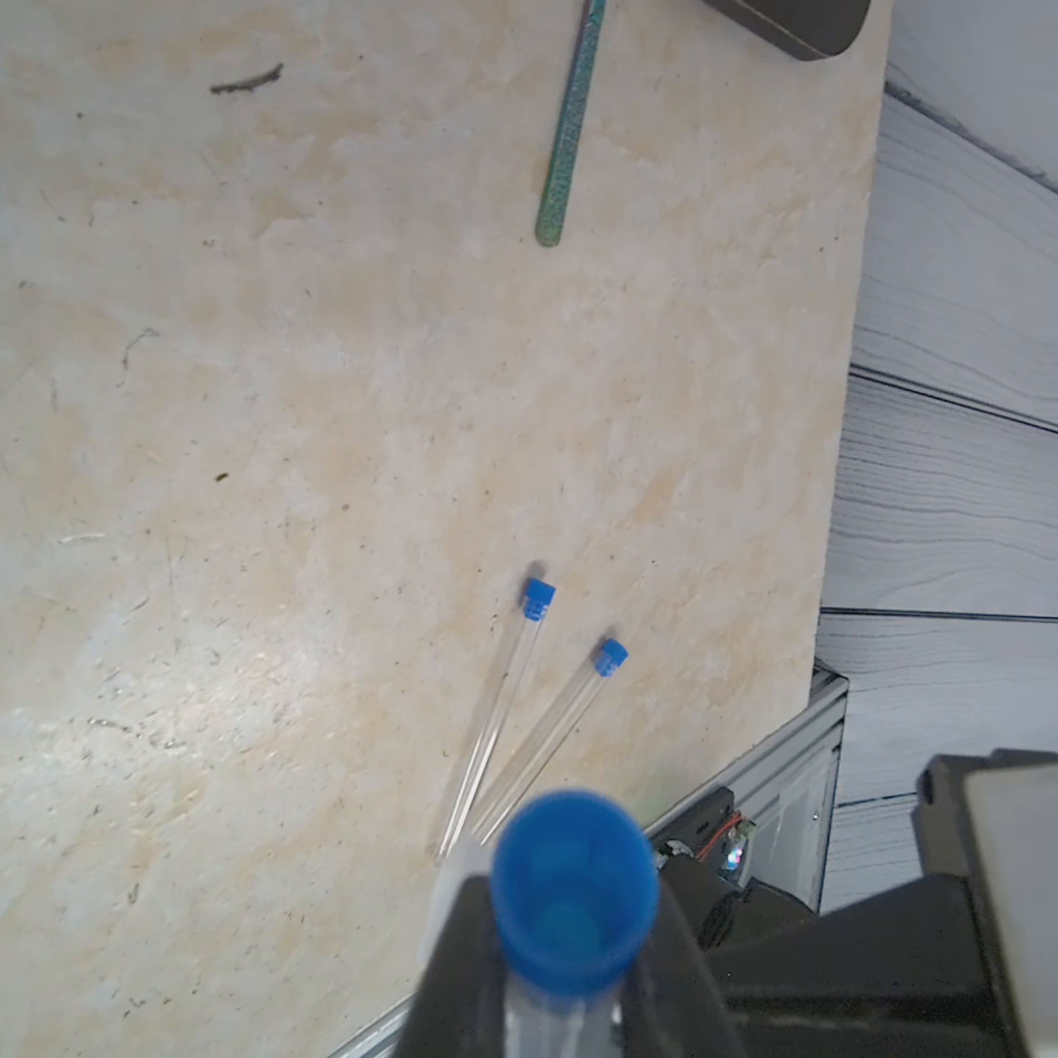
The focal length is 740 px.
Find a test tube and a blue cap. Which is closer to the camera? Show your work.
Test tube: pixel (600, 665), depth ≈ 47.9 cm
Blue cap: pixel (570, 880), depth ≈ 7.5 cm
Depths: 7.5 < 47.9
Answer: blue cap
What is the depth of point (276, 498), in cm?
31.2
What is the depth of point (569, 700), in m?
0.47
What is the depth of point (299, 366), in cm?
30.6
